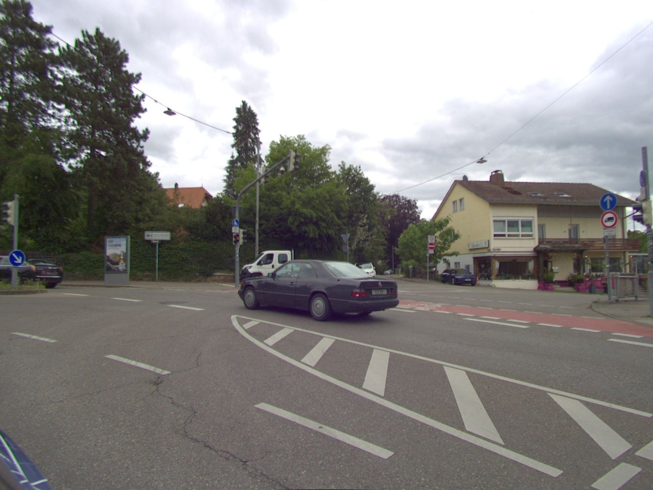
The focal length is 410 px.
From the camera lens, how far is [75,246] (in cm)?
2596

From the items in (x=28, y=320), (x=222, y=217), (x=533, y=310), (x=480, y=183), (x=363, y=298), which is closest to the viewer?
(x=363, y=298)

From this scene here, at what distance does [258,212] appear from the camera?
95.3 ft

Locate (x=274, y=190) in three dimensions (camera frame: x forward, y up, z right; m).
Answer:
(30.38, 3.91, -3.88)

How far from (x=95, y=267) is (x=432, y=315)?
23.2 metres

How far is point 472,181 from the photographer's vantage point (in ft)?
135

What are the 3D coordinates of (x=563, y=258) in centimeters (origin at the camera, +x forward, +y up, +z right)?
(3741, -118, 2191)

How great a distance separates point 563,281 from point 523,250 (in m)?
5.60

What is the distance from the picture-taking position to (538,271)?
3522 cm

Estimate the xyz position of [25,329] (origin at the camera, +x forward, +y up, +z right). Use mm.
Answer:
(7939, -1592, -5836)

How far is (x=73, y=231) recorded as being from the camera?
27339 mm

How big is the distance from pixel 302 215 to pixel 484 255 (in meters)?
17.8

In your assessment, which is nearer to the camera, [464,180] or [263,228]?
[263,228]

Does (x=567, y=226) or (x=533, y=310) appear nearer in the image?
(x=533, y=310)

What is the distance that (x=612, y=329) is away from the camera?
326 inches

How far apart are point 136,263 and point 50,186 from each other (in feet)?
21.2

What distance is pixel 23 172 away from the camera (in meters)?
22.5

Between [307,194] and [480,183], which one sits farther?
[480,183]

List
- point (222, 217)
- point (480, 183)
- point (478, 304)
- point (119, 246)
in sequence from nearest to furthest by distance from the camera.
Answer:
point (478, 304) < point (119, 246) < point (222, 217) < point (480, 183)

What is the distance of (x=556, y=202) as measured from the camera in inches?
1421

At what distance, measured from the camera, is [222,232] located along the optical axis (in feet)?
91.6

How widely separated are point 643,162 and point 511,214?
1032 inches

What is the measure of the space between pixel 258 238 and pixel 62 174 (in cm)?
1248
